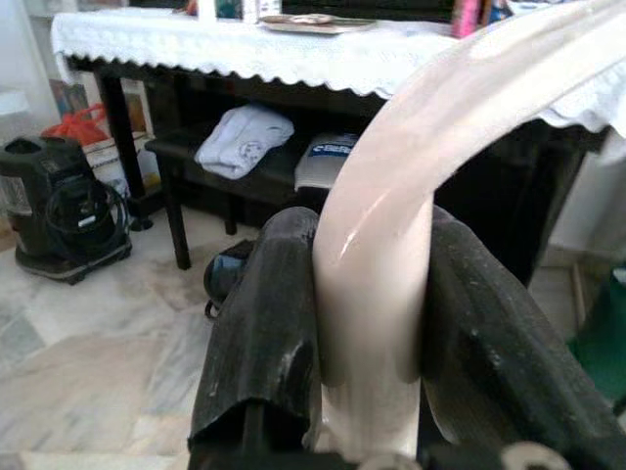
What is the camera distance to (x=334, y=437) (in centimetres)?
8.0

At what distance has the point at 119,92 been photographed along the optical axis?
1279 mm

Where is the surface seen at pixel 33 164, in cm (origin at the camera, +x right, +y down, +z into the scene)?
(-77.3, -17.0, 108.7)

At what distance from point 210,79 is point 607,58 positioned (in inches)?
39.08

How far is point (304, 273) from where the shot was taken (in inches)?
2.68

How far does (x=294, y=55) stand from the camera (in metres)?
0.839

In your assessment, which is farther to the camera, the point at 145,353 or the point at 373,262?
the point at 145,353

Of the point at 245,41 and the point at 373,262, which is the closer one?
the point at 373,262

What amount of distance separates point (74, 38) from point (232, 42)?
54.2 cm

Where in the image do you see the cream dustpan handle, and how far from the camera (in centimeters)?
[377, 284], 6.2 centimeters

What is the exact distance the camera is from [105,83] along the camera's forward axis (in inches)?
48.71

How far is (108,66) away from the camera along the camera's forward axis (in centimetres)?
109.7

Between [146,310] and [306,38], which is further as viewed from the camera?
[146,310]

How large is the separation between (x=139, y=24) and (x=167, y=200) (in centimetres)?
46.4

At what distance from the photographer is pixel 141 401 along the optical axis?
90.8 centimetres

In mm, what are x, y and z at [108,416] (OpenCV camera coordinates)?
(-462, 422, 880)

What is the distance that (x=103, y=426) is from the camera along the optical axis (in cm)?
86.3

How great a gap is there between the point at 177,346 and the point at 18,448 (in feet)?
1.193
